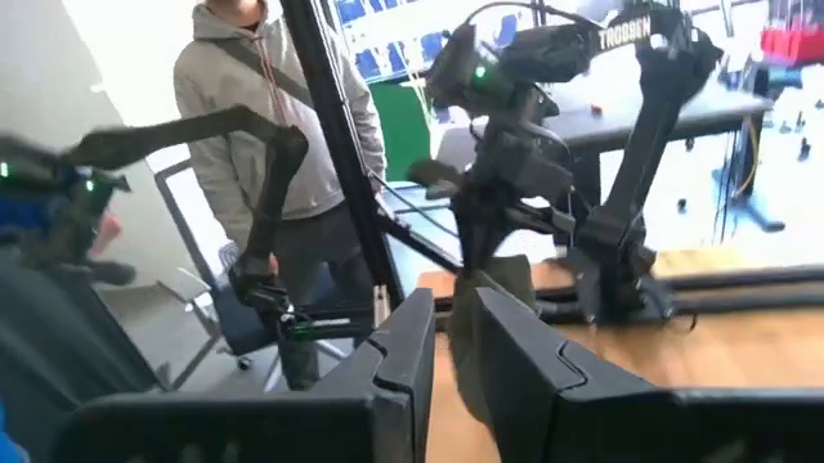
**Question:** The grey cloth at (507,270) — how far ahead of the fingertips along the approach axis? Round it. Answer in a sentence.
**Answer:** The forward distance from the fingertips along the gripper's axis to the grey cloth at (507,270) is 0.29 metres.

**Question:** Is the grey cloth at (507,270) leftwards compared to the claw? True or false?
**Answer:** False

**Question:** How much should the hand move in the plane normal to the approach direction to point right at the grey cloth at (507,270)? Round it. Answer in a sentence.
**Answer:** Move the gripper 0.08 metres to the right and 0.13 metres down.

